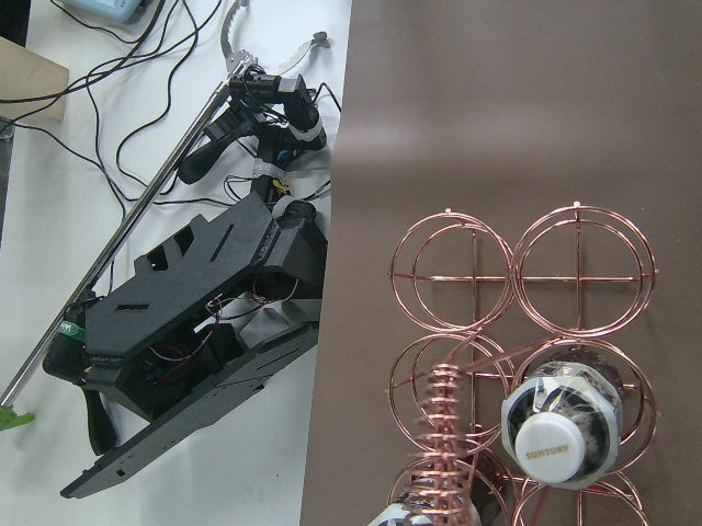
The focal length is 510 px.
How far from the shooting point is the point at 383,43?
0.525m

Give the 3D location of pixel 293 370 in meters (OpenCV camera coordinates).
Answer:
(-0.073, 0.133, 0.644)

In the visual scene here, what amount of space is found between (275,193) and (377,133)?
183mm

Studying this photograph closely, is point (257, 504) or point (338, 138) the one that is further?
point (257, 504)

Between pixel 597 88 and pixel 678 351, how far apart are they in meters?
0.231

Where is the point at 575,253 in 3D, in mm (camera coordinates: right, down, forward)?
(193, -11, 439)

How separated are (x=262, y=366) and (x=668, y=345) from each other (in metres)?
0.382

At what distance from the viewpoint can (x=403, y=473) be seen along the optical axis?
1.563 ft

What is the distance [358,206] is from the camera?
520mm

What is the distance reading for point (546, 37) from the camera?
1.519ft

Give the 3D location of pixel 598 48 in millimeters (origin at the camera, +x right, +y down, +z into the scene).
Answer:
(216, -191, 445)

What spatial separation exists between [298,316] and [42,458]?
498 mm

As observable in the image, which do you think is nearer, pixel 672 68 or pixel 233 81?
pixel 672 68

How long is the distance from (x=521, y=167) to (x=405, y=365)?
0.700ft

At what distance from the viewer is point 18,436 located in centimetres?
81.7

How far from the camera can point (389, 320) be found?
19.63 inches

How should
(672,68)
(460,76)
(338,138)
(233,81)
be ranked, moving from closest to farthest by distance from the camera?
(672,68)
(460,76)
(338,138)
(233,81)

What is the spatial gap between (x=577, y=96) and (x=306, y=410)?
1.491ft

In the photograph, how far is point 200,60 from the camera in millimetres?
750

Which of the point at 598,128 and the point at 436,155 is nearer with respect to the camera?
the point at 598,128

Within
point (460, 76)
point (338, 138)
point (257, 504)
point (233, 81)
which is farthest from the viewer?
point (257, 504)

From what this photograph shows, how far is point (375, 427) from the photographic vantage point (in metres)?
0.495

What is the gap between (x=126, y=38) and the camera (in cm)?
81.0
